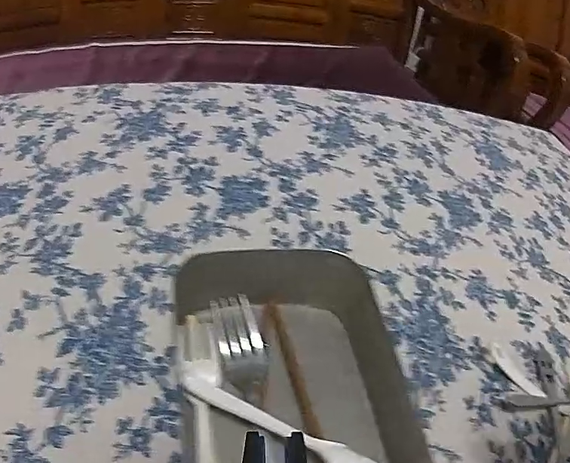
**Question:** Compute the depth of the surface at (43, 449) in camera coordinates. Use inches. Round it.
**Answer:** That's 9 in.

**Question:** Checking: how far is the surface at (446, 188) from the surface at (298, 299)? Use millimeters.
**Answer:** Looks like 268 mm.

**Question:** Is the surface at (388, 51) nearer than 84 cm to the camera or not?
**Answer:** Nope.

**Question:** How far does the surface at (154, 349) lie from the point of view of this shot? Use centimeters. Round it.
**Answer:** I'd say 29 cm.

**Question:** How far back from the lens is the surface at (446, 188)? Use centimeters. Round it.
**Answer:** It's about 51 cm away.

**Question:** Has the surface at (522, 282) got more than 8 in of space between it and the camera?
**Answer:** Yep.

